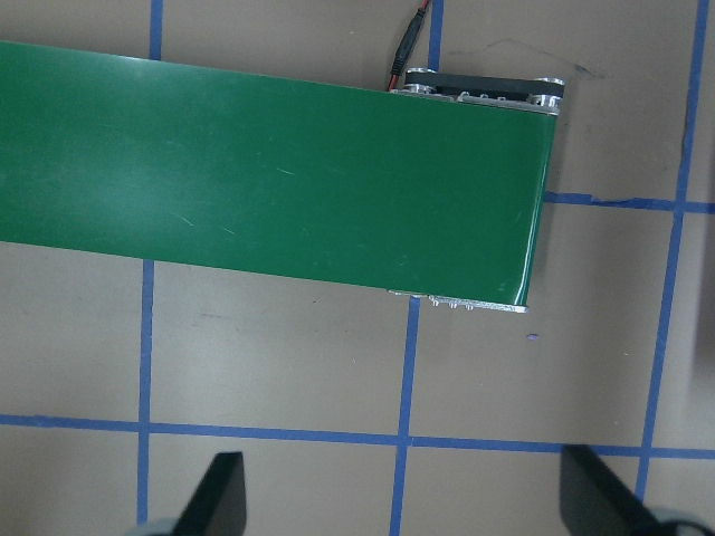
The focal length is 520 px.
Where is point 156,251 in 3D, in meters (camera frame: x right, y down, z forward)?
(-0.161, -0.010, 0.402)

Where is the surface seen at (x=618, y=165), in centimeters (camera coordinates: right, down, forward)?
(23.2, -9.0, 47.1)

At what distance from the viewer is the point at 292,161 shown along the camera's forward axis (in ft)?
1.306

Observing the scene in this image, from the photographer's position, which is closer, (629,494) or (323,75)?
(629,494)

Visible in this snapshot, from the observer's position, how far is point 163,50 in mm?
448

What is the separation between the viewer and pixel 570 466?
138mm

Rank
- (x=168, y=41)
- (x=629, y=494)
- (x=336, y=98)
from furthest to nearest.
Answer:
(x=168, y=41), (x=336, y=98), (x=629, y=494)

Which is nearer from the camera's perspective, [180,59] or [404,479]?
[180,59]

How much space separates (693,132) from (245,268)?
41.8 cm

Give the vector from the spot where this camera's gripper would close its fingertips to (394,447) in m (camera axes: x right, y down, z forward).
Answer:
(0.019, 0.115, 0.335)

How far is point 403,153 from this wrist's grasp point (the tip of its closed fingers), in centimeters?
28.1

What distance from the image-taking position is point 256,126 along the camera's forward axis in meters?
0.394

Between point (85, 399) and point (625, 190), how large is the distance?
1.759 ft

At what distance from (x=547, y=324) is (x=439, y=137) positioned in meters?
0.211

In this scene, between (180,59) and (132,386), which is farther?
(132,386)

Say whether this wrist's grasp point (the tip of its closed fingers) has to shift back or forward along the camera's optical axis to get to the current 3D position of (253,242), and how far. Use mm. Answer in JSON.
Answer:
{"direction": "forward", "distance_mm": 244}

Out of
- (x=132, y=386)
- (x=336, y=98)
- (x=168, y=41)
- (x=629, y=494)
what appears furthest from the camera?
(x=132, y=386)

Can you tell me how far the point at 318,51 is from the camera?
0.452m

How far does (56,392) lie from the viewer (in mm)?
479

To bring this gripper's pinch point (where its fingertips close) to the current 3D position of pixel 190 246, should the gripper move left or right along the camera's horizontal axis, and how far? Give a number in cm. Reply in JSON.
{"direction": "left", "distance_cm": 14.6}

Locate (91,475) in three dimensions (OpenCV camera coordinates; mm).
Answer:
(-260, 201, 489)

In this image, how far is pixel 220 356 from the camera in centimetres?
48.0

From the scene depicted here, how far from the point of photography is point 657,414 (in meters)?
0.500

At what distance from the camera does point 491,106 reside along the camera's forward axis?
1.307 feet

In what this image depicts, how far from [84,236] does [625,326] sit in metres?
0.479

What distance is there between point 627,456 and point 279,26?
0.518 m

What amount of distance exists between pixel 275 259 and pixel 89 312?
0.651 feet
